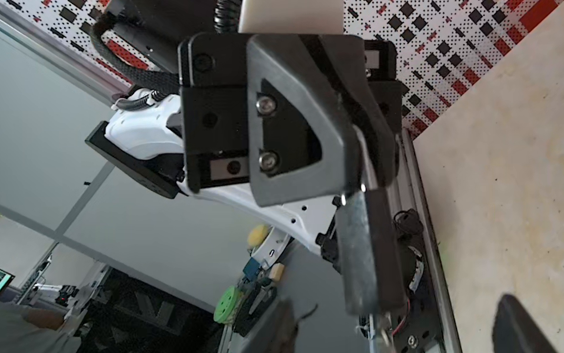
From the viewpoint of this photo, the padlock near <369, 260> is 10.4 cm away.
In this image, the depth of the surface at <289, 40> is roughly 15.9 cm.
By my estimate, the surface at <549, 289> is 36.9 cm from the camera.
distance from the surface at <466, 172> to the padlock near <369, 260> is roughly 51.5 cm
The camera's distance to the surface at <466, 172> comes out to 55.3 cm.
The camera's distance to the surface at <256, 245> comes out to 96.8 cm.
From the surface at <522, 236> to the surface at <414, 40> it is 39.2 cm.
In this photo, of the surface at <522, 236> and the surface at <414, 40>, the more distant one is the surface at <414, 40>.
